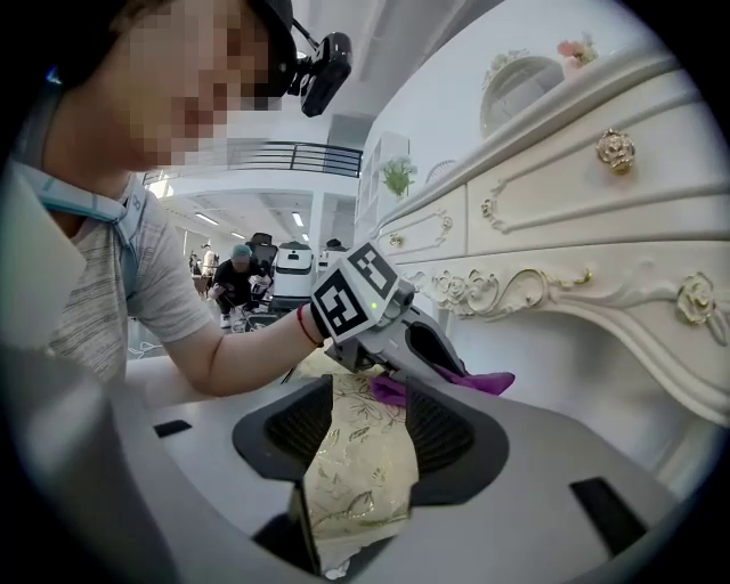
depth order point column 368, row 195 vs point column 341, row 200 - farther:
Point column 341, row 200.
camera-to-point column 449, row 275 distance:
25.6 centimeters.
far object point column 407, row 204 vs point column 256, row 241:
Point column 256, row 241.
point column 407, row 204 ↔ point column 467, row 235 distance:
18.6 centimeters.
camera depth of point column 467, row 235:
23.0 centimeters.
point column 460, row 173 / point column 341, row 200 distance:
388.2 centimeters.
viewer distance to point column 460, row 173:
21.6 centimeters.
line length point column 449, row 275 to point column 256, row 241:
277.0 centimeters.
